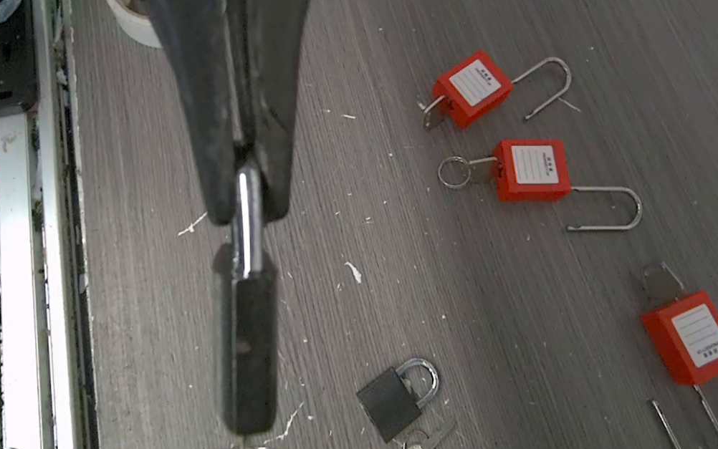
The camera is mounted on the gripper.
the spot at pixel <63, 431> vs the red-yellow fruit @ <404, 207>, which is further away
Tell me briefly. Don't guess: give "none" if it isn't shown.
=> none
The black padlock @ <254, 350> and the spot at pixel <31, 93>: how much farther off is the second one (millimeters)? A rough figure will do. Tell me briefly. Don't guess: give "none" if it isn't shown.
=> By about 251 mm.
